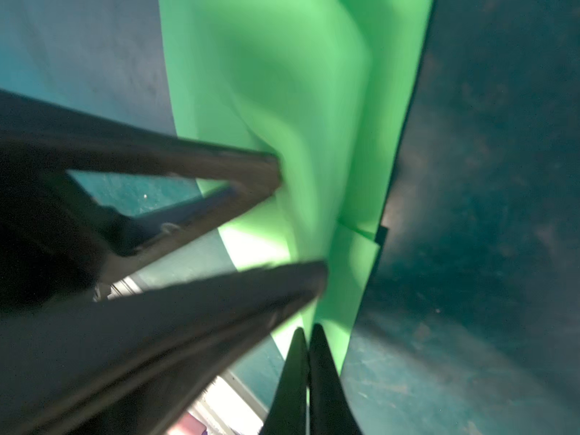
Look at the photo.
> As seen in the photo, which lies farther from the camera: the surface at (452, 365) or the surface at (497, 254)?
The surface at (452, 365).
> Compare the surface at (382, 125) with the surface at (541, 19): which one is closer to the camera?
The surface at (541, 19).
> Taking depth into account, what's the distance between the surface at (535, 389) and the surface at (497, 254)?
Approximately 4.2 centimetres.
